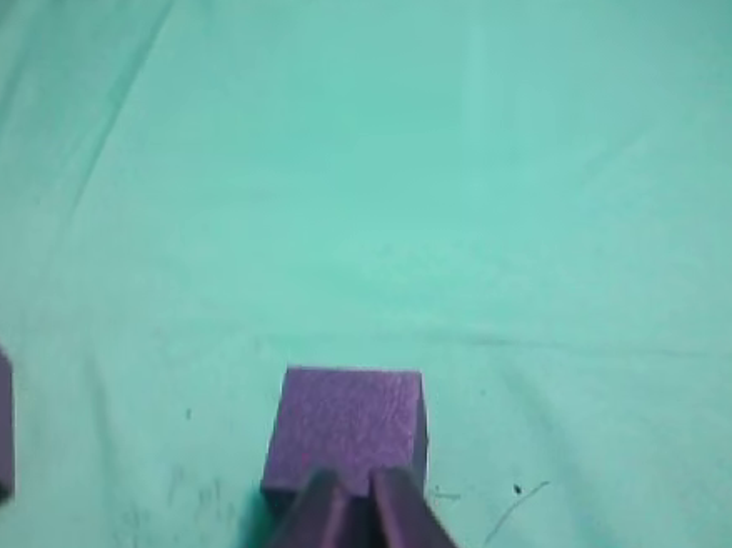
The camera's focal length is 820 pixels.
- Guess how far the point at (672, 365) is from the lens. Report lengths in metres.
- Its depth is about 0.38 metres.
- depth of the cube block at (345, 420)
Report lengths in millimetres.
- It's about 316 millimetres away.
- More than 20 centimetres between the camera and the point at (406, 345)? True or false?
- True
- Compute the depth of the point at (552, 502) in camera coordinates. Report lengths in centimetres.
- About 34 centimetres from the camera.
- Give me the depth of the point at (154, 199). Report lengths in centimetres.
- Around 50 centimetres.
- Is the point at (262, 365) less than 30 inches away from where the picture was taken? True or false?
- True
